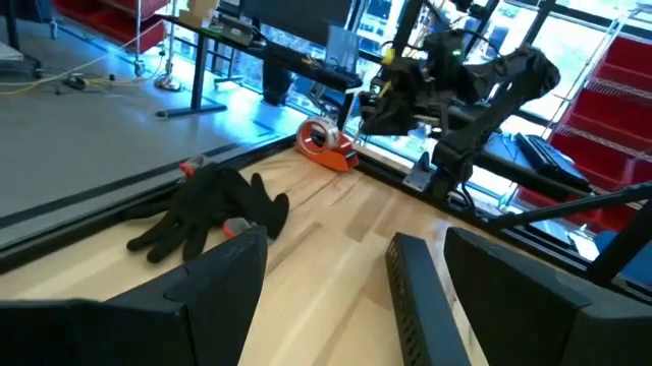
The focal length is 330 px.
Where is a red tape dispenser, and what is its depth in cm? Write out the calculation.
Pixel: (324, 145)
Endpoints: (302, 123), (349, 169)
Size in pixels = √((349 - 302)² + (169 - 123)²) = 66 px
Real size ≈ 15.8 cm
Distance from the camera = focal length · real size / size in pixels = 330 · 15.8 / 66 = 79.0 cm
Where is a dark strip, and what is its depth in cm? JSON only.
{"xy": [75, 198], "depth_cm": 154.4}
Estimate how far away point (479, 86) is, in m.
0.585
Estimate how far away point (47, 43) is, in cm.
303.3
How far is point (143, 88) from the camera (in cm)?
294.5
